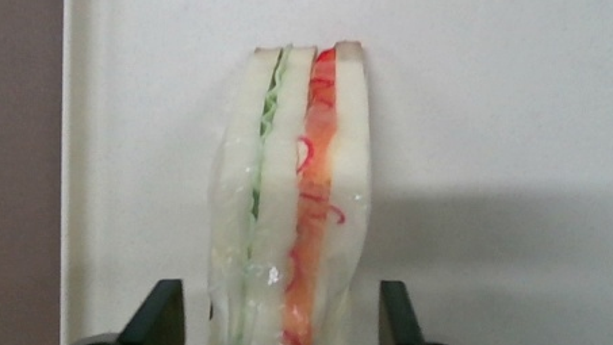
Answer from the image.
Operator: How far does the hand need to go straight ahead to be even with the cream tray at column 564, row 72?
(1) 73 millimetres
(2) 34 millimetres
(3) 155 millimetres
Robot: 1
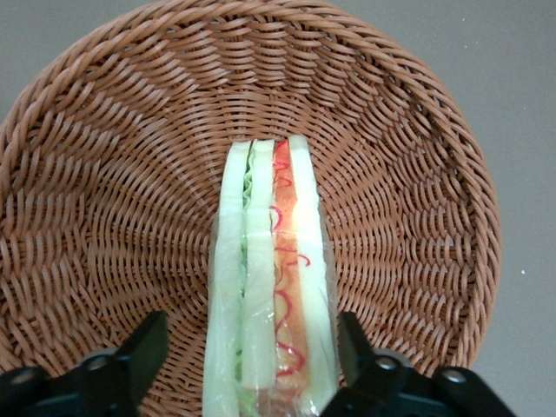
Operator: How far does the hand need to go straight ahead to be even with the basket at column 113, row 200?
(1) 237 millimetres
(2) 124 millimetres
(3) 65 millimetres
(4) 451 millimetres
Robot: 3
